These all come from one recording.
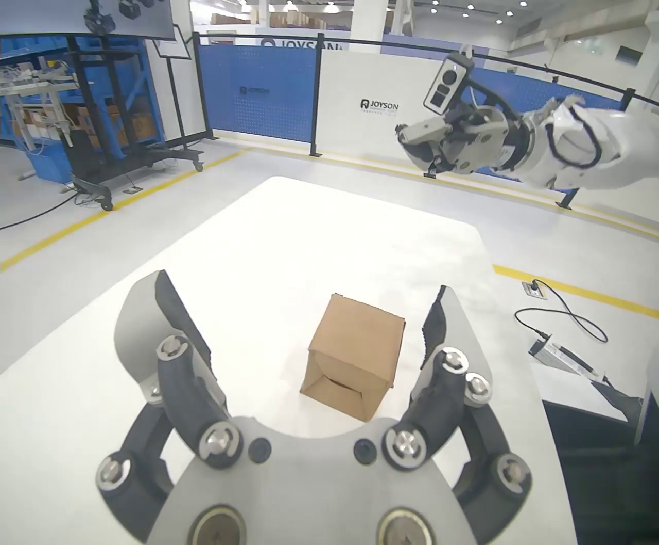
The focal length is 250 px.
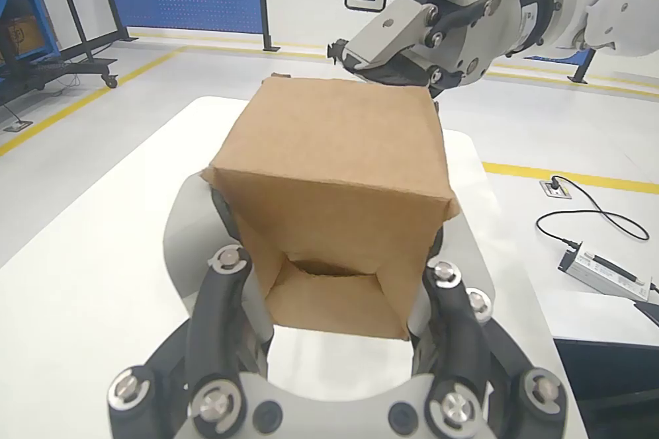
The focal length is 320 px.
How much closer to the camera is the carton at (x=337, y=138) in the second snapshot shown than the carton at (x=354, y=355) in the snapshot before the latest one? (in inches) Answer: 3.9 inches.
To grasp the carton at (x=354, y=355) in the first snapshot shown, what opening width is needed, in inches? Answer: Around 3.0 inches.
